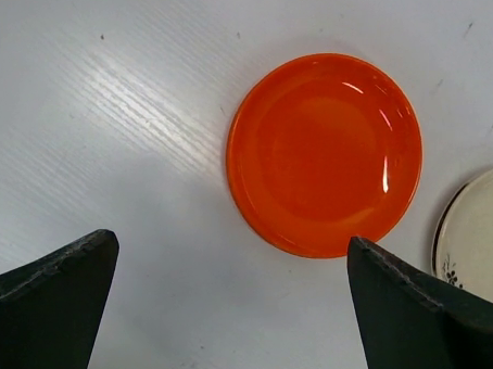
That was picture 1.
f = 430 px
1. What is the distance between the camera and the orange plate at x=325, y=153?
roughly 330 mm
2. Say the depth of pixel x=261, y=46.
roughly 323 mm
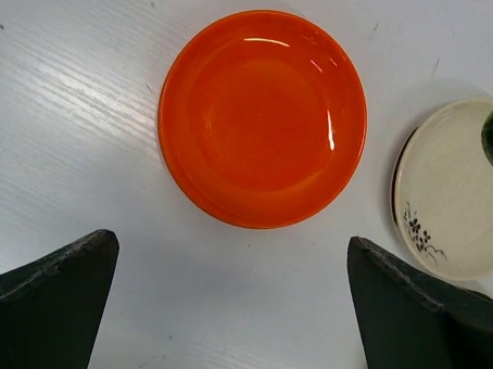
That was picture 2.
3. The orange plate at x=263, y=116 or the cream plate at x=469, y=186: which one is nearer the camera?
the orange plate
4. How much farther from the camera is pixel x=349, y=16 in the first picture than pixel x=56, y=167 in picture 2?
50 mm
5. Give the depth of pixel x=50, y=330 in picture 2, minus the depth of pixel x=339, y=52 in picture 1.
-233 mm
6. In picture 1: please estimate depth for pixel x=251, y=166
roughly 315 mm
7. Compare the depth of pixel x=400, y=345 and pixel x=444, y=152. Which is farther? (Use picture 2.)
pixel x=444, y=152
